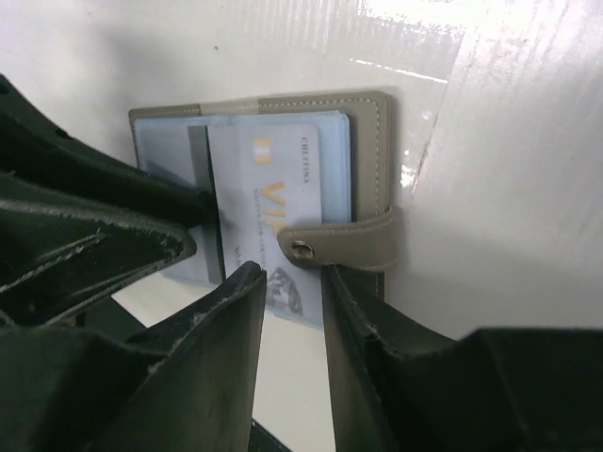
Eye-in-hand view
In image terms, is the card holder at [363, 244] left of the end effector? No
